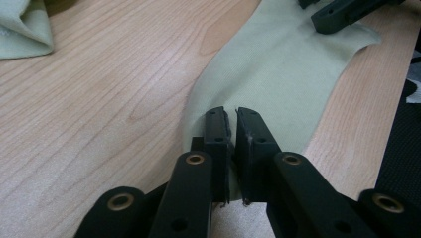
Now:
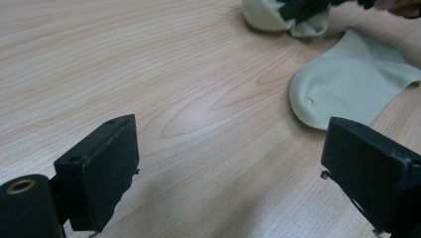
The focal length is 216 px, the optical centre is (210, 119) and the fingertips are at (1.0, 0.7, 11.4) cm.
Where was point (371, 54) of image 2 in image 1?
[305, 13]
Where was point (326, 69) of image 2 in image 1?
[240, 65]
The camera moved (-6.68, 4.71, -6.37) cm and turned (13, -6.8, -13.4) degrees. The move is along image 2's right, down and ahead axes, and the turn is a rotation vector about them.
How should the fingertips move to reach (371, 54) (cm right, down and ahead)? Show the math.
Same point in image 1: (305, 13)
Lens distortion: small
Corrected for the turn = (305, 13) rotated by (-13, 6.8, 13.4) degrees = (346, 90)
Shift in y = 90 - 54 = 36 px
Pixels from centre = 90 - 119 = -29 px
Depth = (focal length * move down - pixels from centre * move ahead) / shift = (216 * 4.71 - (-29) * (-6.37)) / 36 = (1017.36 - 184.73) / 36 = 832.63 / 36 = 23.1 cm
Right of the camera ≈ 17.4 cm
Down from the camera ≈ -7.1 cm
Offset = (right, down, depth) - fingertips = (17.4, -7.1, 23.1) - (1.0, 0.7, 11.4) = (16.4, -7.8, 11.7) cm
Between the fingers? no
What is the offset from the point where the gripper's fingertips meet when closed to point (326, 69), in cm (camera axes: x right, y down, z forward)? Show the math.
Same point in image 1: (240, 65)
Lens distortion: small
Corrected for the turn = (240, 65) rotated by (-13, 6.8, 13.4) degrees = (272, 125)
Shift in y = 125 - 69 = 56 px
Pixels from centre = 125 - 119 = 6 px
Depth = (focal length * move down - pixels from centre * move ahead) / shift = (216 * 4.71 - 6 * (-6.37)) / 56 = (1017.36 - (-38.22)) / 56 = 1055.58 / 56 = 18.8 cm
Right of the camera = (x - centre x) * depth / focal length = (326 - 210) * 18.8 / 216 = 10.1 cm
Down from the camera = (y - centre y) * depth / focal length = (69 - 119) * 18.8 / 216 = -4.4 cm
Offset = (right, down, depth) - fingertips = (10.1, -4.4, 18.8) - (1.0, 0.7, 11.4) = (9.1, -5.1, 7.4) cm
Between the fingers? no
